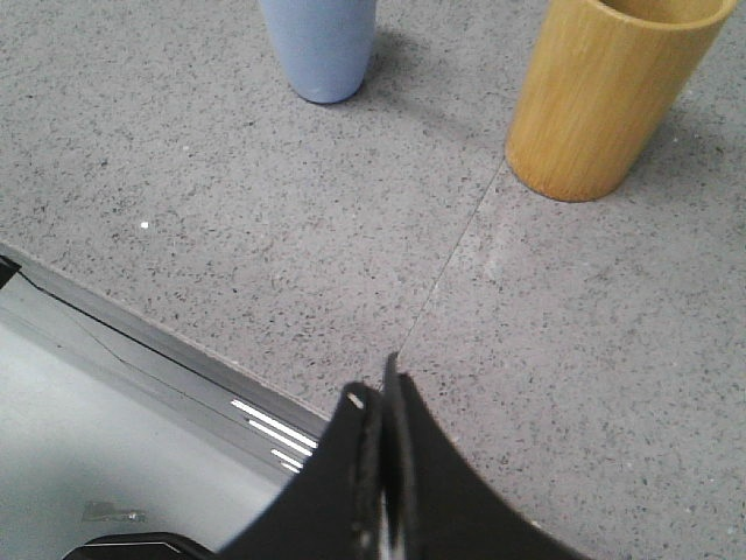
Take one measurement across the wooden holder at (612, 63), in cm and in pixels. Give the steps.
True span ≈ 7.8 cm
Edges: (540, 33), (664, 114)
Apparent span = sqrt((664 - 540)^2 + (114 - 33)^2) = 148 px
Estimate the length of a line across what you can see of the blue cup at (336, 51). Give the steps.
True span ≈ 6.0 cm
Edges: (276, 51), (370, 51)
Apparent span = 370 - 276 = 94 px
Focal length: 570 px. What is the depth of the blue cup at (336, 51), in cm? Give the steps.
Depth = focal length * true span / apparent span = 570 * 6.0 / 94 = 36.4 cm
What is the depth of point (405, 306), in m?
0.33
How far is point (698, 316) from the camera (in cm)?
32.7
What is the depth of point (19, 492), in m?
1.03
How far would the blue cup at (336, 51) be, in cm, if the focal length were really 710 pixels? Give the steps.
Depth = focal length * true span / apparent span = 710 * 6.0 / 94 = 45.3 cm
